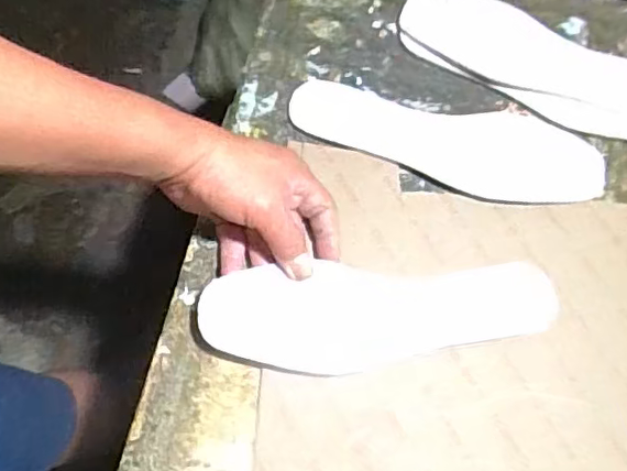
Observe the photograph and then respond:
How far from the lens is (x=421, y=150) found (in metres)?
0.503

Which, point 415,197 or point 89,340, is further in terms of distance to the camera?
point 89,340

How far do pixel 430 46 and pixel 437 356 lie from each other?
259 millimetres

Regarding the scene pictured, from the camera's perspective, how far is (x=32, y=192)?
1268mm

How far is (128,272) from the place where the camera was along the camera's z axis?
3.984 feet

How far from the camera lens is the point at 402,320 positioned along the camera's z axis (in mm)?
460

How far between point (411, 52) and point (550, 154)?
5.61 inches

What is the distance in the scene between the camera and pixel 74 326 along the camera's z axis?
1186mm

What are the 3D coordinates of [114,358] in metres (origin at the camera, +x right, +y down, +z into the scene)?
(-0.363, 0.224, 1.162)

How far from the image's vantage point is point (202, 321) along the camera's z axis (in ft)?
1.438

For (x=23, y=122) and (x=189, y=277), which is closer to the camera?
(x=23, y=122)

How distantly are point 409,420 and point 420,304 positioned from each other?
0.272ft

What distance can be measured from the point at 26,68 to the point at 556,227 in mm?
377

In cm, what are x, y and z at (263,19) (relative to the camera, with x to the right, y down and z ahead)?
(-4.3, -18.6, 54.7)

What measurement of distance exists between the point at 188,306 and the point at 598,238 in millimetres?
313

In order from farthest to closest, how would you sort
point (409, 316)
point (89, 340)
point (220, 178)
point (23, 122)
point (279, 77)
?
point (89, 340)
point (279, 77)
point (409, 316)
point (220, 178)
point (23, 122)

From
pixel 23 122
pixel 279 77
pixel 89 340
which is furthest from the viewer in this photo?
pixel 89 340

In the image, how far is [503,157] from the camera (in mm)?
505

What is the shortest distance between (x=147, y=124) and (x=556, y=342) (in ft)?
1.039

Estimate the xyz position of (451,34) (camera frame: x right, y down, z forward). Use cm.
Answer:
(11.6, -16.9, 53.5)

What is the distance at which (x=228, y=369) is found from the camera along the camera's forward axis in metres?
0.450

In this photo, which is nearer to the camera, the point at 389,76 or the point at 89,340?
the point at 389,76

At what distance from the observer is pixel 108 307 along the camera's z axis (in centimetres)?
119.9
